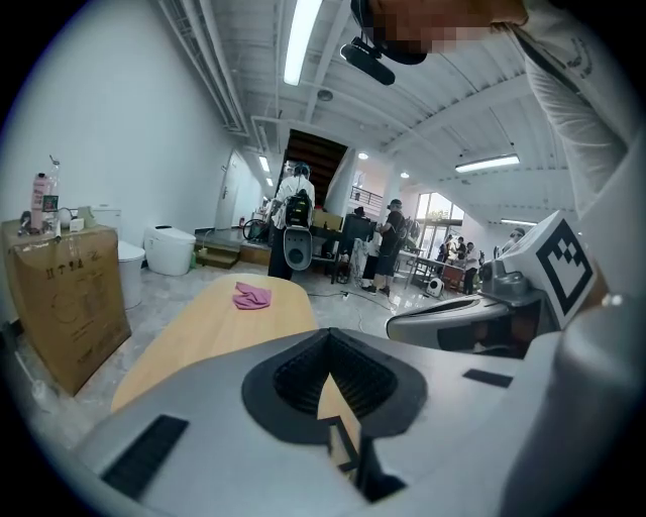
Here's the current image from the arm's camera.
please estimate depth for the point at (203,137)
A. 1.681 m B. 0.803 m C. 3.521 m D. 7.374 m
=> A
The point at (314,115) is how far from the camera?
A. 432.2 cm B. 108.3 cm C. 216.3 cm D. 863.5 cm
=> C
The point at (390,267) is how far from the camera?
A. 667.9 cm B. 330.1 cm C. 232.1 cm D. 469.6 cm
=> C
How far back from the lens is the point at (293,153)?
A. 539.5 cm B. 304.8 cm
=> B
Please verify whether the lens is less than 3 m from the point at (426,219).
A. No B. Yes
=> A
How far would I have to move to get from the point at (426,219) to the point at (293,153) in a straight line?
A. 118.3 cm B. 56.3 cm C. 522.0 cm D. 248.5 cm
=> C
